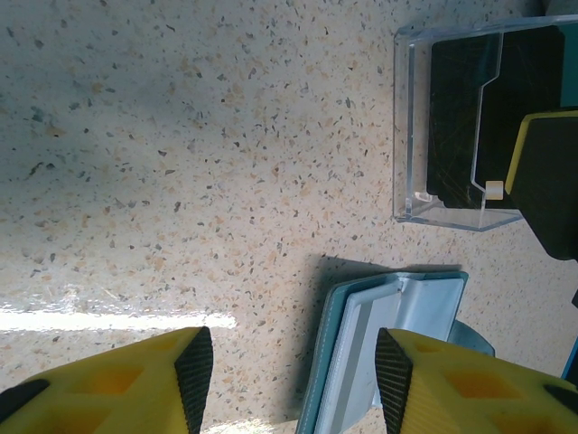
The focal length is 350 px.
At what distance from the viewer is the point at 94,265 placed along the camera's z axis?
129 millimetres

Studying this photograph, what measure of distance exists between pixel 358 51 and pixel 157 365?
0.530ft

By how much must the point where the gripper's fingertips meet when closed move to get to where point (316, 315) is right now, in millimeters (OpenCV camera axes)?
(15, 22, 109)

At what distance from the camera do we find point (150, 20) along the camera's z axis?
0.119 metres

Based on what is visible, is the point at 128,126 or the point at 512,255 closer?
the point at 128,126

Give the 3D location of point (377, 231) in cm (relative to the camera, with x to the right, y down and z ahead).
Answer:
(5.4, 0.9, 21.3)

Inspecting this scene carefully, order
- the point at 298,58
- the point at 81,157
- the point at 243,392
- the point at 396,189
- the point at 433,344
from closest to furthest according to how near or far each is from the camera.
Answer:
the point at 433,344
the point at 81,157
the point at 298,58
the point at 243,392
the point at 396,189

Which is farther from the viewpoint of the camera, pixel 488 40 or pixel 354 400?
pixel 354 400

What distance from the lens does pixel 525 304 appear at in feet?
1.245

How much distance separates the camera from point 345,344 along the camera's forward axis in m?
0.189

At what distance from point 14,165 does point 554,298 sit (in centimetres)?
53.4

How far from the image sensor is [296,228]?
0.583 feet

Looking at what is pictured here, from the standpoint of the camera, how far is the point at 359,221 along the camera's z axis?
20.2 centimetres

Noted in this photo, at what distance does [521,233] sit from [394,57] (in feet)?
0.786

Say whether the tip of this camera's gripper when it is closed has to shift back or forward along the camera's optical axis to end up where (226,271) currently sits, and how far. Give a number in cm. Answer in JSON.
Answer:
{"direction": "forward", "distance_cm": 6.8}

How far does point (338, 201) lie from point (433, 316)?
13.0 cm

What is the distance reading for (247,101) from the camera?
0.479ft

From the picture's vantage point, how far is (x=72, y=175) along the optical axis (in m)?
0.118

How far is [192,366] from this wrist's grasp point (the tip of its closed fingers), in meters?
0.027

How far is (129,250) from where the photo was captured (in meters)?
0.135

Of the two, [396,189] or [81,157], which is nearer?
[81,157]

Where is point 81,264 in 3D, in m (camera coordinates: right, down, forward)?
(-0.075, 0.017, 0.127)

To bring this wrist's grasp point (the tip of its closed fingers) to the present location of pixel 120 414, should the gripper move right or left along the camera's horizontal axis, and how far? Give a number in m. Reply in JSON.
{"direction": "left", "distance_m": 0.027}

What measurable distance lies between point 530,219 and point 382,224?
0.263ft

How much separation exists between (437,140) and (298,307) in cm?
12.3

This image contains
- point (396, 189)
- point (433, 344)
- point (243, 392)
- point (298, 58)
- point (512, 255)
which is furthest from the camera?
point (512, 255)

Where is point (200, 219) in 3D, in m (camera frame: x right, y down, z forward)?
(-0.037, 0.001, 0.148)
